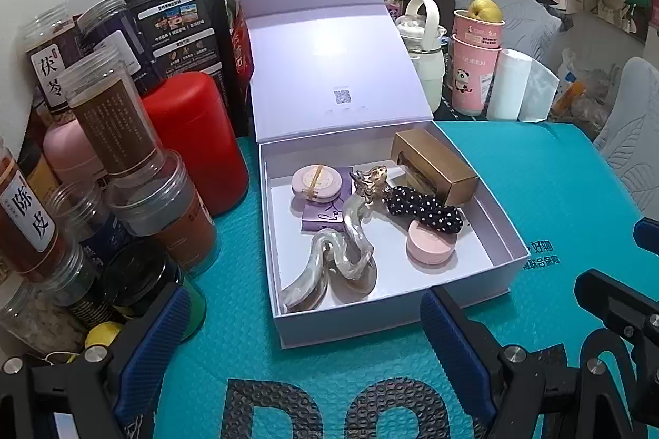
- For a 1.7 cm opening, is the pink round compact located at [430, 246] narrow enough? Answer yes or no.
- no
